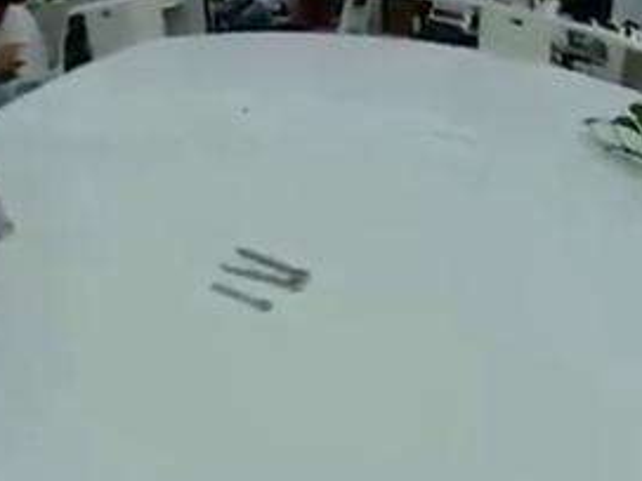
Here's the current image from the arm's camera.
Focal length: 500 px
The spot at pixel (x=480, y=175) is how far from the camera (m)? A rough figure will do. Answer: 0.41 m
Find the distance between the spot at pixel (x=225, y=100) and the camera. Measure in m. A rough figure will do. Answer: 0.59 m
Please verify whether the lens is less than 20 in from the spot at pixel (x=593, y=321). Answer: Yes
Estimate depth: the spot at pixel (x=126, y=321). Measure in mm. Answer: 250 mm
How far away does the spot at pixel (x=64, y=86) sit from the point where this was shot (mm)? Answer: 780 mm
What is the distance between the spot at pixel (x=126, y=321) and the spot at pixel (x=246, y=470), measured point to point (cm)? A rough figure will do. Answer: 12 cm
